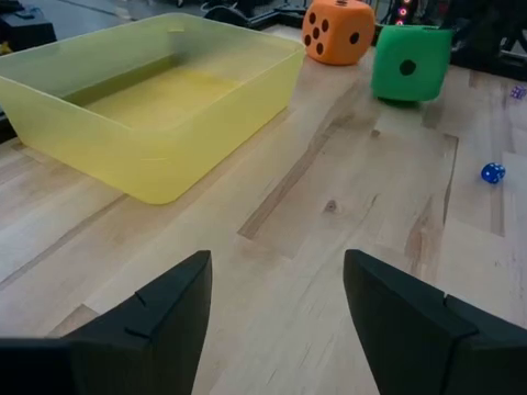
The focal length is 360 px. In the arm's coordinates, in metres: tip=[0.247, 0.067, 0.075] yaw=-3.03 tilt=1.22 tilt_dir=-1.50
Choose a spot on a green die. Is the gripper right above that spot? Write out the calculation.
Green die: pixel (413, 48)
Going straight down, the gripper lands at: (253, 391)
Gap right in the image ≈ 0.178 m
Gap up in the image ≈ 0.340 m
Image right, in the arm's axes = (cos(yaw), sin(yaw)) = (cos(-3.03), sin(-3.03)) = (-0.994, -0.111)
Image up, in the arm's axes = (-sin(yaw), cos(yaw)) = (0.111, -0.994)
Move = gap right * image right + gap up * image up = 0.178 * (-0.994, -0.111) + 0.340 * (0.111, -0.994) = (-0.139, -0.358) m
Target = tip + move = (0.247, 0.067) + (-0.139, -0.358) = (0.108, -0.291) m
Length of the move = sqrt((-0.139)^2 + (-0.358)^2) = 0.384 m
Lined up (within 0.02 m)? 0.384 >= 0.02, so no
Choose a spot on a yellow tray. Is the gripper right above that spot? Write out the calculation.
Yellow tray: pixel (139, 98)
Going straight down, the gripper lands at: (253, 391)
Gap right in the image ≈ -0.125 m
Gap up in the image ≈ 0.307 m
Image right, in the arm's axes = (cos(yaw), sin(yaw)) = (cos(-3.03), sin(-3.03)) = (-0.994, -0.111)
Image up, in the arm's axes = (-sin(yaw), cos(yaw)) = (0.111, -0.994)
Move = gap right * image right + gap up * image up = -0.125 * (-0.994, -0.111) + 0.307 * (0.111, -0.994) = (0.158, -0.291) m
Target = tip + move = (0.247, 0.067) + (0.158, -0.291) = (0.405, -0.224) m
Length of the move = sqrt(0.158^2 + (-0.291)^2) = 0.331 m
Lined up (within 0.02 m)? 0.331 >= 0.02, so no
